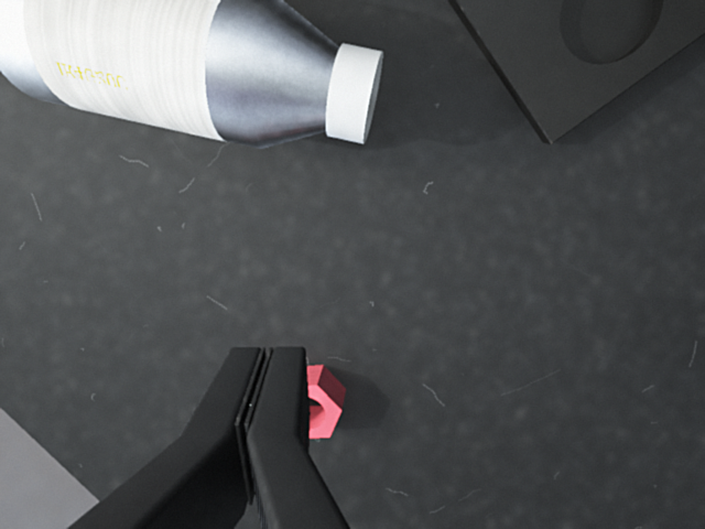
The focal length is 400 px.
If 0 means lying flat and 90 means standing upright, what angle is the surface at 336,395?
Approximately 89 degrees.
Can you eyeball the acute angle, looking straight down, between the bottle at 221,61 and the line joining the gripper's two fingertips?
Approximately 12 degrees.
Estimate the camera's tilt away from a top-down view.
Approximately 22 degrees.
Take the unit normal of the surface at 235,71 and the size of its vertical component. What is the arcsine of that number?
Approximately 88 degrees.
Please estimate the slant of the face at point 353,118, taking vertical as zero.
Approximately 61 degrees.
